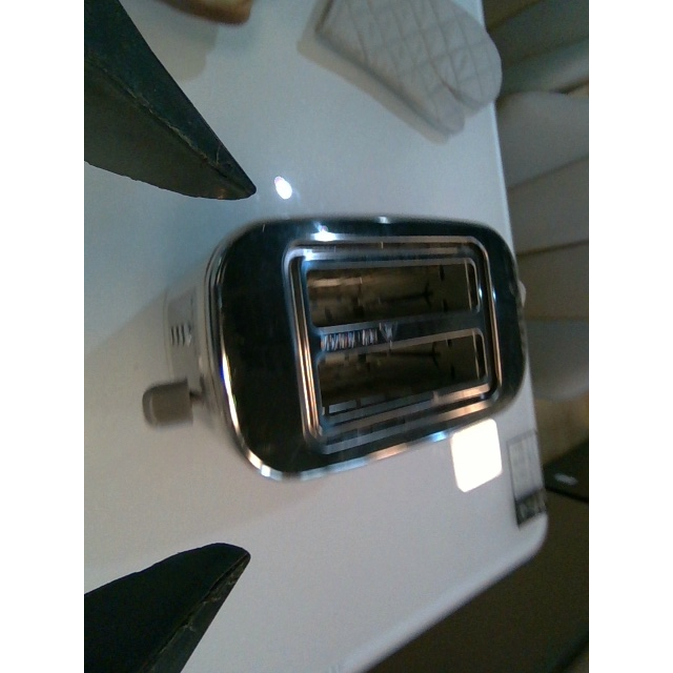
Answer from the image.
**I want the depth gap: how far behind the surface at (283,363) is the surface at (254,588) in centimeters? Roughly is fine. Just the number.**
19

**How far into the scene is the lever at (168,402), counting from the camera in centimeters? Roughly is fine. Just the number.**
25

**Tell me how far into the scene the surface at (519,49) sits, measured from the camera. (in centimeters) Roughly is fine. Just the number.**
74

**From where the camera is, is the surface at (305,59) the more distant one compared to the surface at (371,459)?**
Yes.

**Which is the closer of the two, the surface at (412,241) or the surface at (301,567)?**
surface at (412,241)

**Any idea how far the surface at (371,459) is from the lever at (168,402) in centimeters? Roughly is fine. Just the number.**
13

